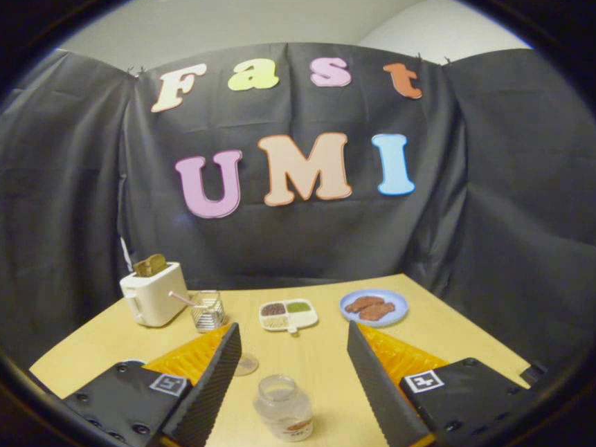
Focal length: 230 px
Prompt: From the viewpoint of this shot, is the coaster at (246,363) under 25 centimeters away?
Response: no

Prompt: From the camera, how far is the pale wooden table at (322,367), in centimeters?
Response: Estimated at 36.1 centimeters.

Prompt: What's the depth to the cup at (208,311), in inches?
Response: The camera is 19.3 inches from the cup at (208,311).

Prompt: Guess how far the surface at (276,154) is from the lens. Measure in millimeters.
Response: Its depth is about 856 millimeters.

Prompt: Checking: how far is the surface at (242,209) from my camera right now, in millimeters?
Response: The surface at (242,209) sits about 895 millimeters away.

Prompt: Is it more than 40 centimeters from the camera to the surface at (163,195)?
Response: yes

